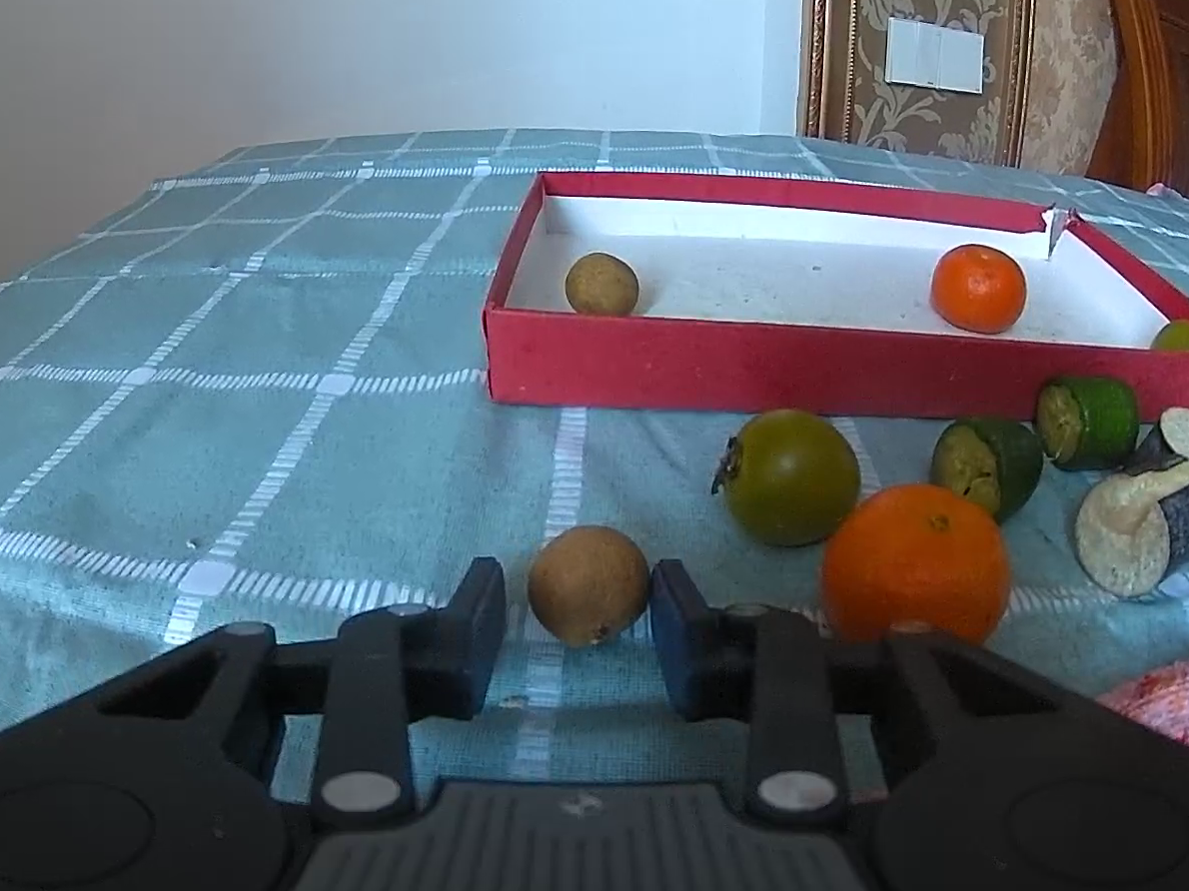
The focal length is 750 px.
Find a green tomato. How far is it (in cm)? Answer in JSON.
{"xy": [790, 476], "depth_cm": 17.6}
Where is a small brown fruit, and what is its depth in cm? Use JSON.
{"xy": [588, 583], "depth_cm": 14.9}
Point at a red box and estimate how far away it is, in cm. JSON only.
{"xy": [851, 375], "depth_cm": 23.2}
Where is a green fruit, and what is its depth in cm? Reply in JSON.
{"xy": [1183, 336], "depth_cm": 24.1}
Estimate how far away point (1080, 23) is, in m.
0.929
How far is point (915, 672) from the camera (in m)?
0.080
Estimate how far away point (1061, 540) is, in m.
0.185
